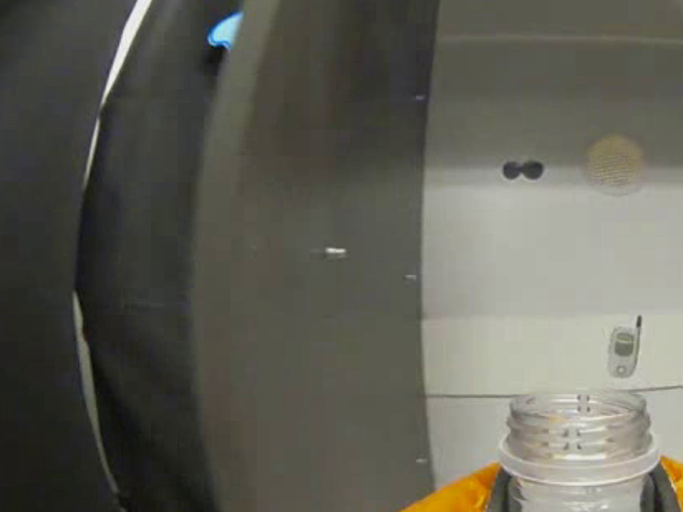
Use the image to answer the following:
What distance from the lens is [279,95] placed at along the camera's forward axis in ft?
0.62

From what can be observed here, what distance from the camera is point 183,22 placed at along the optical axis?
84.9cm

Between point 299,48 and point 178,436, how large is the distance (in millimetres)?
685

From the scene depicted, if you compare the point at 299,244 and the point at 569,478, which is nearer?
the point at 569,478

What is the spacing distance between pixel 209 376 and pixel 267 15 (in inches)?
5.32

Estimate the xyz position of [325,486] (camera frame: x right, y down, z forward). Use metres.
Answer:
(-0.017, 0.109, 0.212)

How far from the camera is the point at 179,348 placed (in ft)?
2.40

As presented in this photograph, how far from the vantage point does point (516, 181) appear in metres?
0.41

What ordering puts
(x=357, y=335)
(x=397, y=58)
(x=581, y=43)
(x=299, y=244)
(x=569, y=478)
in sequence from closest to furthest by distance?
(x=569, y=478) < (x=299, y=244) < (x=357, y=335) < (x=397, y=58) < (x=581, y=43)

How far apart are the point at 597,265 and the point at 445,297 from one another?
0.417 feet

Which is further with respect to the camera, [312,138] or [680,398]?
[680,398]

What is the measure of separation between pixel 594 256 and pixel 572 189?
6.6 cm

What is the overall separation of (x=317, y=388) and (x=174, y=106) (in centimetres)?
72.6

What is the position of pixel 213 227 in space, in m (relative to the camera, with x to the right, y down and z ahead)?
(-0.042, -0.009, 0.167)

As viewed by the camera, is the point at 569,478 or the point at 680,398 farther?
the point at 680,398

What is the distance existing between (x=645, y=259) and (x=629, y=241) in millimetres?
22

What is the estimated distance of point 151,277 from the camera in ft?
2.50

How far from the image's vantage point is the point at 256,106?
17.4 cm

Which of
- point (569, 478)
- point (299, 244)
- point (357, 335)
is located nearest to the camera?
point (569, 478)

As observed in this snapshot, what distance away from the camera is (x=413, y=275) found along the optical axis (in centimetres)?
40.3

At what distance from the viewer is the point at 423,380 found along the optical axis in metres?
0.41

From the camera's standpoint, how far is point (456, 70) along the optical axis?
451 mm

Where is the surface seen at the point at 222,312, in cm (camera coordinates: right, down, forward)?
(-3.9, 1.9, 16.5)
